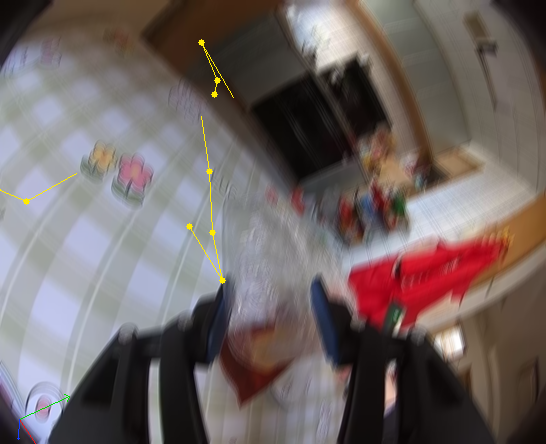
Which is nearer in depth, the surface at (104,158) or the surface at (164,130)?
surface at (104,158)

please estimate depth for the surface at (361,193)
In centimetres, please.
168.1

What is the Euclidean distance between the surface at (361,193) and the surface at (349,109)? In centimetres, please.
99.9

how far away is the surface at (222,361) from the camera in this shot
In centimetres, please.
17.5

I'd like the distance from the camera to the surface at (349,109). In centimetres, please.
189.8

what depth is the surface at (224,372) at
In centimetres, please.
18.0

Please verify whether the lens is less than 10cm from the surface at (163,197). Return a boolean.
false

